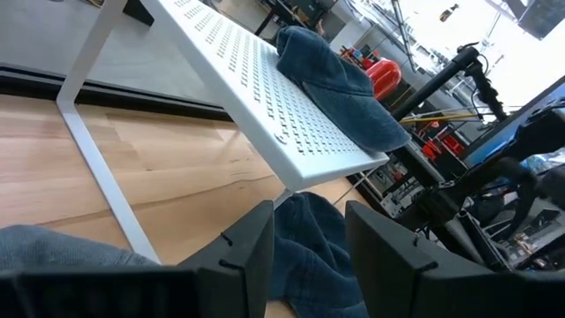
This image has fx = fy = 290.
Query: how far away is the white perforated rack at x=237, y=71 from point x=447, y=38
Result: approx. 4423 millimeters
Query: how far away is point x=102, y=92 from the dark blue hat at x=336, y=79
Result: approx. 256 millimeters
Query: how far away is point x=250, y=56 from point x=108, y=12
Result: approx. 124 millimeters
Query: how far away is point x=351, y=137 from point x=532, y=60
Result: approx. 4249 millimeters
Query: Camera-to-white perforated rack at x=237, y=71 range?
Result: approx. 210 millimeters
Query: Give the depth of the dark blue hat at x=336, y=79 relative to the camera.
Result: approx. 321 millimeters
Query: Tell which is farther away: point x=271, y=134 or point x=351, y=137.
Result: point x=351, y=137
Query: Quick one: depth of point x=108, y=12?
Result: approx. 240 millimeters
